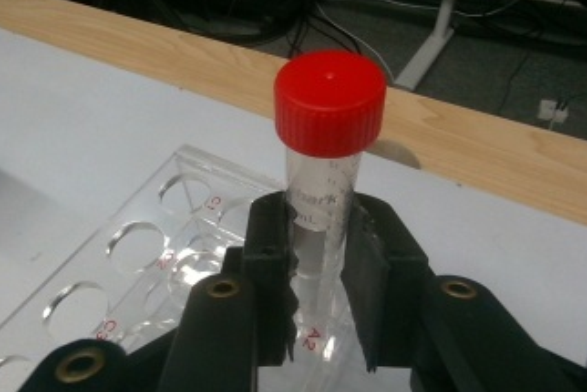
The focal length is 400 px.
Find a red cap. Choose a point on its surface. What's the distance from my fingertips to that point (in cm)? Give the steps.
Where the fingertips would meet: pixel (309, 228), depth ≈ 11.2 cm
Red cap: pixel (330, 82), depth ≈ 5.9 cm
Ahead = object depth - fingertip depth = 5.9 - 11.2 = -5.3 cm
Right of the fingertips ≈ -0.1 cm
Down from the fingertips ≈ -2.5 cm
Distance = √(ahead² + right² + down²) = √((-5.3)² + (-0.1)² + (-2.5)²) = 5.9 cm
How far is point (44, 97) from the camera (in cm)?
29.5
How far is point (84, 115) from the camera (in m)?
0.278
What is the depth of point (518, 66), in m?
1.350
